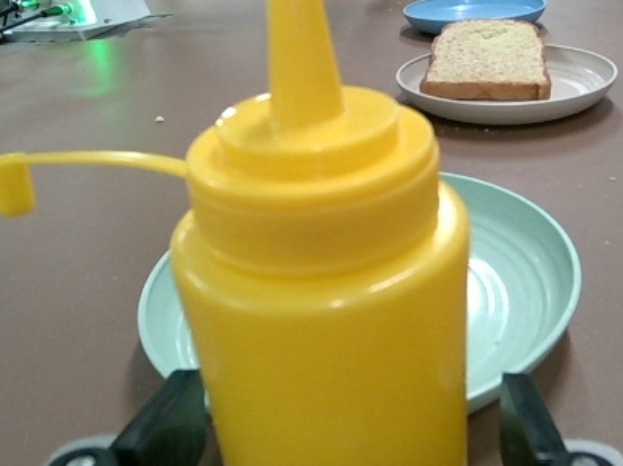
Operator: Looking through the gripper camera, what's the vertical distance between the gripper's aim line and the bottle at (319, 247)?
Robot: Up 6.0 cm
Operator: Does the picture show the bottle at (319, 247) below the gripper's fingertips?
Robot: No
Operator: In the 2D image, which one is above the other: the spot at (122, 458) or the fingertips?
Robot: The fingertips
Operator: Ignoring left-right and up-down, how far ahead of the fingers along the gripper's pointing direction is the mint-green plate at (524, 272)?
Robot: Around 13.1 cm
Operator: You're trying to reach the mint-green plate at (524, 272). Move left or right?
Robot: Right
